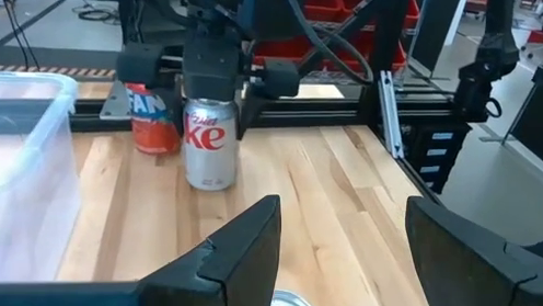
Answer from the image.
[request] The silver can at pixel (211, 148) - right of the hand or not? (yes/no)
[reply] No
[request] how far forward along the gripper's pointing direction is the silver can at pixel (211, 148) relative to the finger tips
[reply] Approx. 297 mm
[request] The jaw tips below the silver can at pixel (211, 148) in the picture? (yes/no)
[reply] Yes
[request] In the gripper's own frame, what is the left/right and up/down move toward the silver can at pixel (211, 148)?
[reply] Left: 131 mm, down: 88 mm
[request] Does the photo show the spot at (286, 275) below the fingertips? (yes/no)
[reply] Yes
